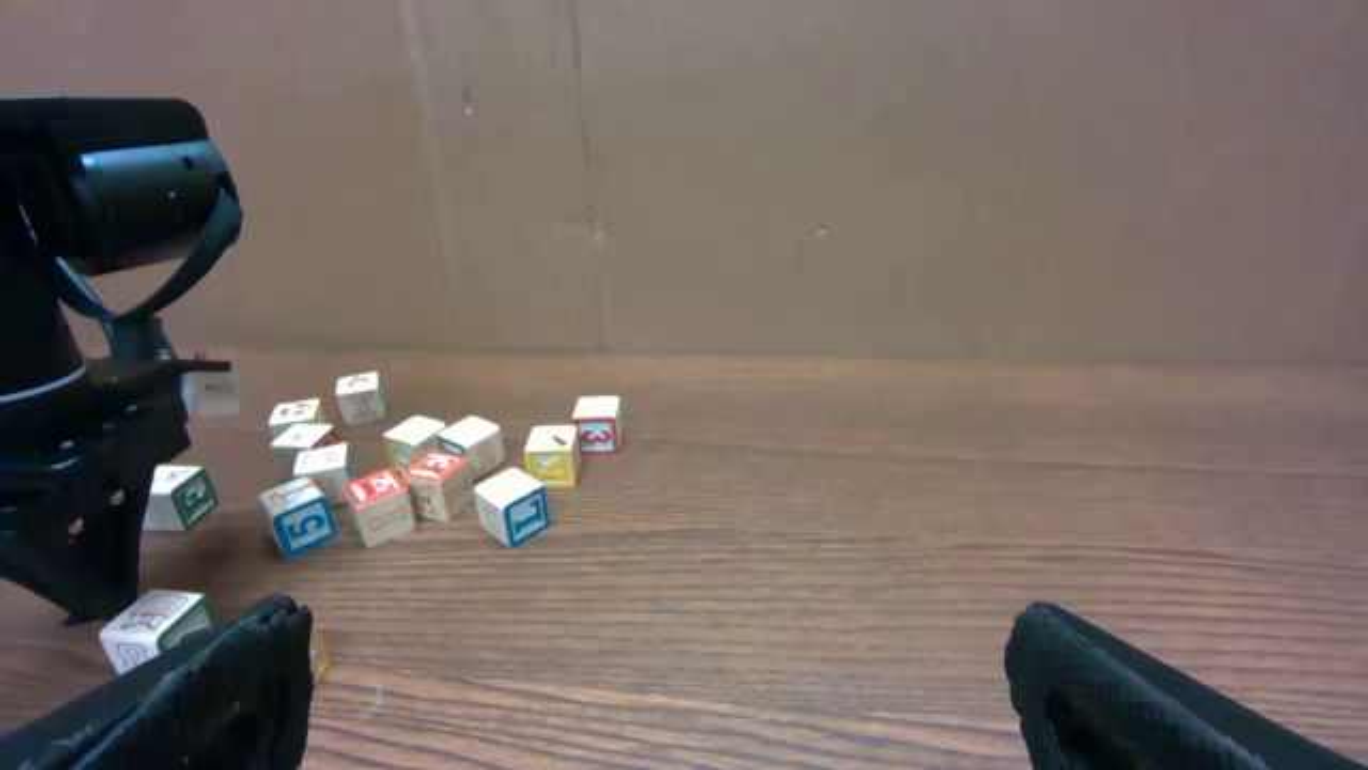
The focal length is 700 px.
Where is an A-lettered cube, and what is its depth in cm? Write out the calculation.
Pixel: (377, 493)
Endpoints: (371, 476), (392, 537)
Apparent size = sqrt((392 - 371)**2 + (537 - 476)**2) = 65 px
True size ~ 3.8 cm
Distance = focal length * true size / apparent size = 700 * 3.8 / 65 = 40.9 cm
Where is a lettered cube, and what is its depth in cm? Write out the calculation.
Pixel: (296, 505)
Endpoints: (287, 484), (312, 548)
Apparent size = sqrt((312 - 287)**2 + (548 - 484)**2) = 69 px
True size ~ 4.1 cm
Distance = focal length * true size / apparent size = 700 * 4.1 / 69 = 41.6 cm
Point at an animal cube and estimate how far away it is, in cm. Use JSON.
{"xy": [167, 612], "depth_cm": 32.3}
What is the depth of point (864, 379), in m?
0.577
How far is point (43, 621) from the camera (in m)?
0.364
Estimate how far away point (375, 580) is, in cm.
38.1
